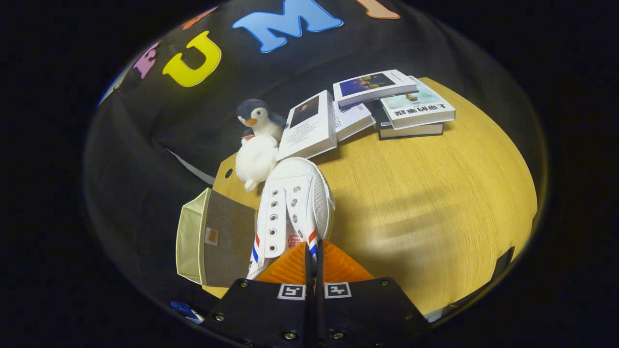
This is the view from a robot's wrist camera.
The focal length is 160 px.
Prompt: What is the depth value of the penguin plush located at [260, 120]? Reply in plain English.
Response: It's about 17.1 in away.

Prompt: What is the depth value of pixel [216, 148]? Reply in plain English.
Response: It's about 31.0 in away.

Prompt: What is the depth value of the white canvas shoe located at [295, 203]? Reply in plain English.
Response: It's about 6.0 in away.

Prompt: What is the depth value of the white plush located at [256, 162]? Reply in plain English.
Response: It's about 16.3 in away.

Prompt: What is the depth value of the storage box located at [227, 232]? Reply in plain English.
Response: It's about 12.1 in away.

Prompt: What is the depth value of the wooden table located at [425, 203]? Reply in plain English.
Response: It's about 9.1 in away.

